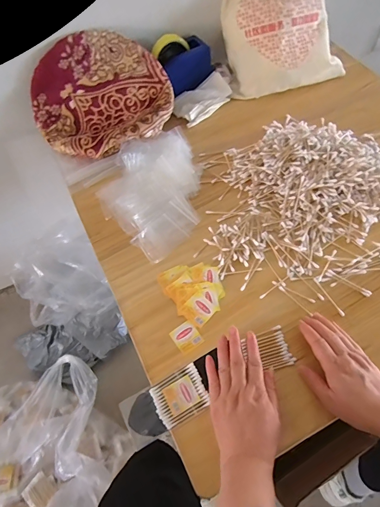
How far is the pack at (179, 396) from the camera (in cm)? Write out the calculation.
Edges: (156, 411), (202, 383)
Real size ≈ 7.8 cm
Size in pixels = sqrt((202 - 156)^2 + (411 - 383)^2) = 54 px
Focal length ≈ 340 px
Distance from the camera = focal length * real size / size in pixels = 340 * 7.8 / 54 = 49.1 cm
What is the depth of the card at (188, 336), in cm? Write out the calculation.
Edges: (175, 344), (197, 329)
Real size ≈ 4.2 cm
Size in pixels = sqrt((197 - 175)^2 + (344 - 329)^2) = 27 px
Distance from the camera = focal length * real size / size in pixels = 340 * 4.2 / 27 = 52.9 cm
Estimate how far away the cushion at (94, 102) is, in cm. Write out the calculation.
Edges: (30, 93), (174, 93)
Real size ≈ 29.2 cm
Size in pixels = 174 - 30 = 144 px
Distance from the camera = focal length * real size / size in pixels = 340 * 29.2 / 144 = 68.9 cm
